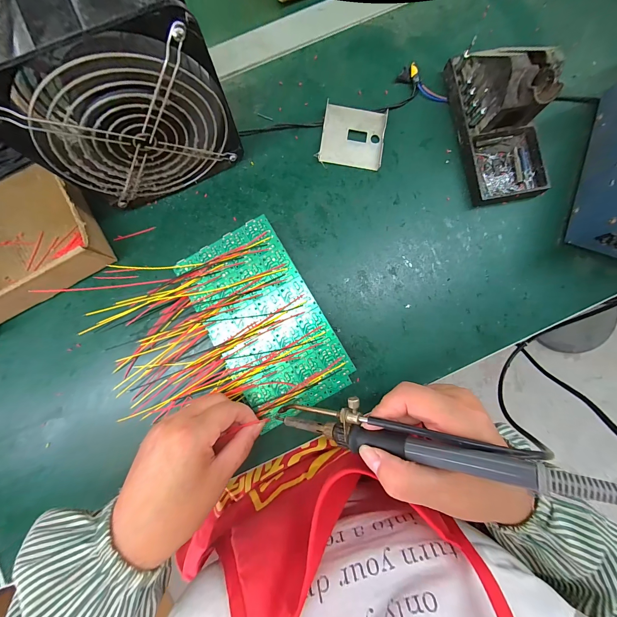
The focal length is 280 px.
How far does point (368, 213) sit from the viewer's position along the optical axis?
30.4cm

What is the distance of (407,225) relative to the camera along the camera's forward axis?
304 millimetres

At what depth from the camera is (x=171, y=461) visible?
185mm

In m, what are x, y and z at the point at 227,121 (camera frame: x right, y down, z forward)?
(-0.072, -0.167, 0.245)

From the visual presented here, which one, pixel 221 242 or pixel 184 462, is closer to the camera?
pixel 184 462

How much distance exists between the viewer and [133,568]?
0.168 metres

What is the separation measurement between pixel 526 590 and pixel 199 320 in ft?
1.006

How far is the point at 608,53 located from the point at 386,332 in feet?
1.421

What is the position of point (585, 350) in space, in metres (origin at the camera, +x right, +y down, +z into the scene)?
(1.124, 0.168, 1.112)

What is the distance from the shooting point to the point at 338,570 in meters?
0.185

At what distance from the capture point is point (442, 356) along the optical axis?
0.965 feet

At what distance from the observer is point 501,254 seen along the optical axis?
304 mm

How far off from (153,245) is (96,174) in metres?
0.078

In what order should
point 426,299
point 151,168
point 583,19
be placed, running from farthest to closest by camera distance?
1. point 583,19
2. point 426,299
3. point 151,168

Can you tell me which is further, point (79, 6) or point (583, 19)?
point (583, 19)

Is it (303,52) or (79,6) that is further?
(303,52)

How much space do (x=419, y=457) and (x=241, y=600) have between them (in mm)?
144

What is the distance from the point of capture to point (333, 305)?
0.296m

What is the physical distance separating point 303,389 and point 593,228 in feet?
1.078

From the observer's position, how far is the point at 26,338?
0.290 meters

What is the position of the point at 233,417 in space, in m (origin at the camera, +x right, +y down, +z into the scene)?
(-0.060, 0.087, 0.223)

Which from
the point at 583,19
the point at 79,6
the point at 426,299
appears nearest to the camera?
the point at 79,6

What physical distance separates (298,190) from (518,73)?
0.737 ft
